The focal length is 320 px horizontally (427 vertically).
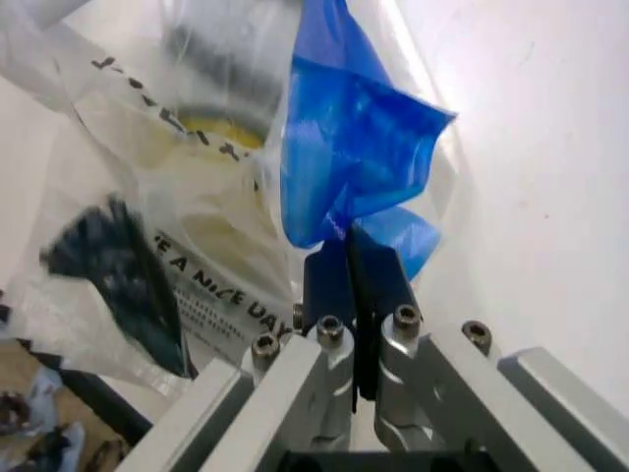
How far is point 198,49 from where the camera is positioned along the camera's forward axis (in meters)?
0.253

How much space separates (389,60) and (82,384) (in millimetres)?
561

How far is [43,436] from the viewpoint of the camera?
450mm

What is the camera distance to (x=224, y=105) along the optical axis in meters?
0.259

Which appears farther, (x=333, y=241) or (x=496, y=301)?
(x=496, y=301)

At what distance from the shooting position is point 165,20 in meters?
0.253

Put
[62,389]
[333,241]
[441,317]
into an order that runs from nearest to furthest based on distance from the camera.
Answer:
[333,241]
[441,317]
[62,389]

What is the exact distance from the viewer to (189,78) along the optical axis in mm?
257

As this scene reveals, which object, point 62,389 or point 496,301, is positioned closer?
point 496,301

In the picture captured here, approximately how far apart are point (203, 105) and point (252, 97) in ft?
0.131

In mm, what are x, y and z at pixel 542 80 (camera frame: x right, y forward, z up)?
(166, 227, 85)

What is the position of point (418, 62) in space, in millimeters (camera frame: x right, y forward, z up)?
(82, 243, 101)

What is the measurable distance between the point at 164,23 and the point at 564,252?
34.4 centimetres

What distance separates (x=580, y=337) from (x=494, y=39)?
7.49 inches

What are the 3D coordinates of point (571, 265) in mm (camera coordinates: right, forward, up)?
(203, 246, -16)

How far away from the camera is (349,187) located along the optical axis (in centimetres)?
12.1

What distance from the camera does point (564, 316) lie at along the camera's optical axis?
255mm

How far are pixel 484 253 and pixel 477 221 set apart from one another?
0.021m

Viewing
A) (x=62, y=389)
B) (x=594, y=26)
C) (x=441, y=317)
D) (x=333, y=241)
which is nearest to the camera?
(x=333, y=241)

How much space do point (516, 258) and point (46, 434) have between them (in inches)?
24.21

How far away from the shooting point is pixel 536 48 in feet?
0.736

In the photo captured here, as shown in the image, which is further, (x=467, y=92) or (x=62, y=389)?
(x=62, y=389)

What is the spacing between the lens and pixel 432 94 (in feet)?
0.808
